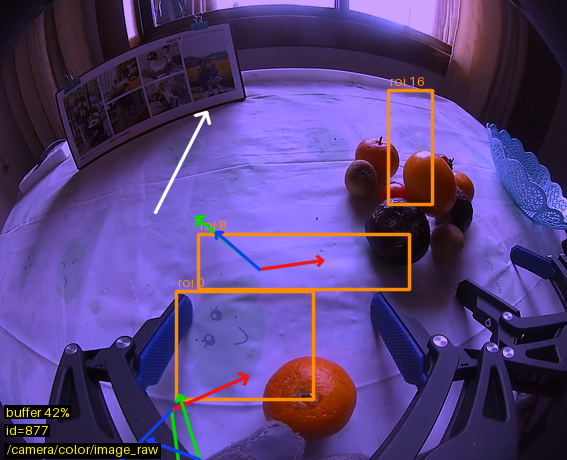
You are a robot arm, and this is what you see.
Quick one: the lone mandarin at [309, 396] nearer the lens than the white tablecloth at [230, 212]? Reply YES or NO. YES
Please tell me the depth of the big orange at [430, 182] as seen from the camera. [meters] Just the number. 0.106
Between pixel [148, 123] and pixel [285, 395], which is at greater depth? pixel [148, 123]
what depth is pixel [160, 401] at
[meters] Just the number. 0.078
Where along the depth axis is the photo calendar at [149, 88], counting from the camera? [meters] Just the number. 0.218
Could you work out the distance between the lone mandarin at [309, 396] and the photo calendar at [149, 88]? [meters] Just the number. 0.368
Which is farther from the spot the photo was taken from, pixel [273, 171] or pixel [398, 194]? pixel [273, 171]
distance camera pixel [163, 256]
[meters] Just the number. 0.132
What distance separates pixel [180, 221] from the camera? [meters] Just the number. 0.150
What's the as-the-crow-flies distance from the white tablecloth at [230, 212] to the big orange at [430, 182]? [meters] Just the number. 0.135
